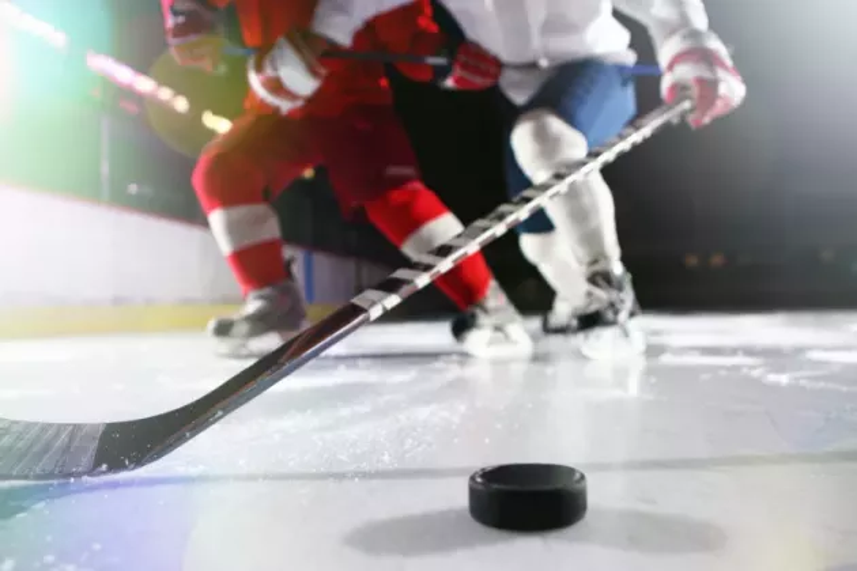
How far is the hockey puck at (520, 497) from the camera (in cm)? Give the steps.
Edges: (468, 497), (586, 497)
Physical size ≈ 8.0 cm
Size in pixels = 586 - 468 = 118 px
Focal length ≈ 760 px
Depth = focal length * physical size / size in pixels = 760 * 8.0 / 118 = 51.5 cm
